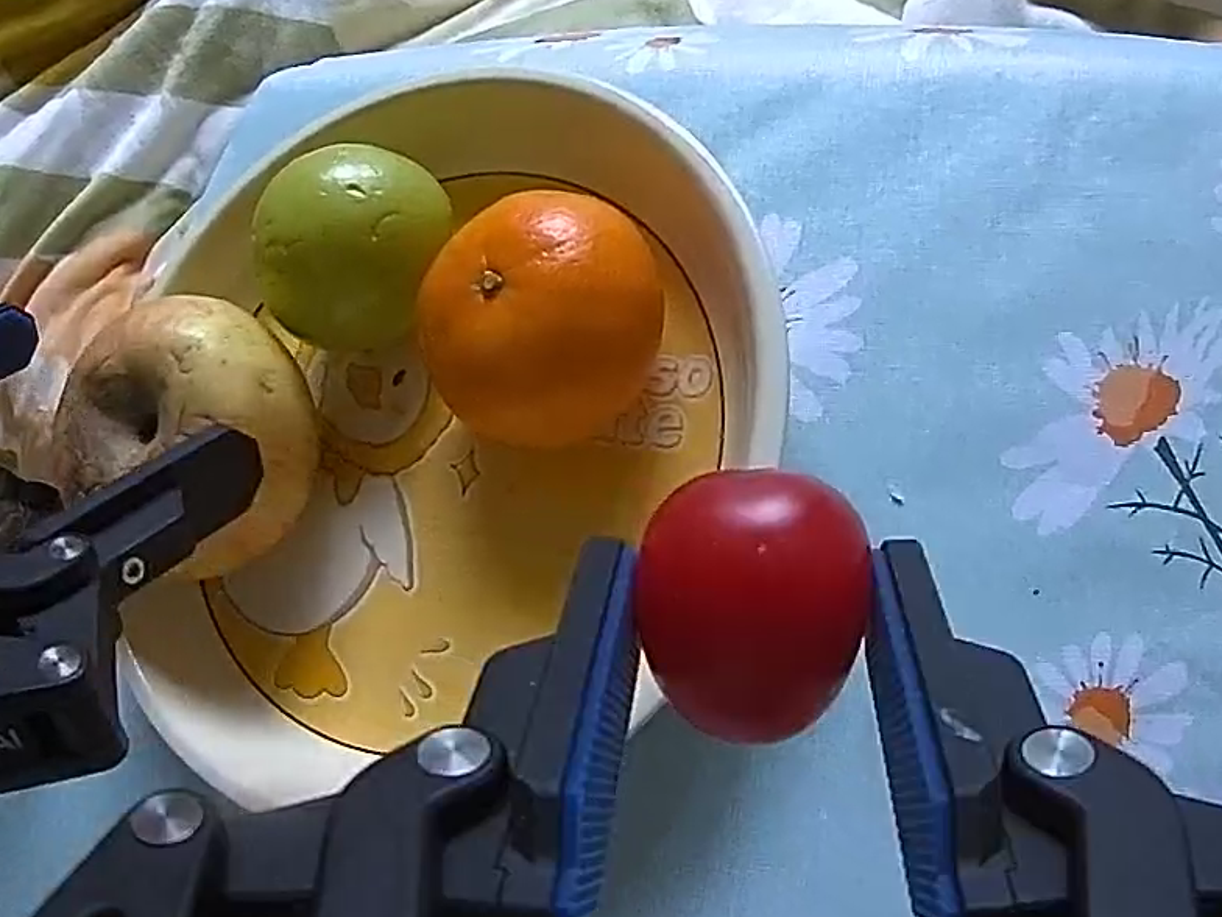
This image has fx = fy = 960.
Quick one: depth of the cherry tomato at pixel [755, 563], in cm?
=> 11.0 centimeters.
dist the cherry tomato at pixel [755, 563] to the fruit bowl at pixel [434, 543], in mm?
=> 143 millimeters.
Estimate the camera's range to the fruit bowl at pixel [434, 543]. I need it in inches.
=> 8.9 inches.
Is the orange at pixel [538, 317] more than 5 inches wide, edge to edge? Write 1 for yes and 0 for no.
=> 0
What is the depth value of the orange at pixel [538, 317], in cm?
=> 19.6 centimeters.
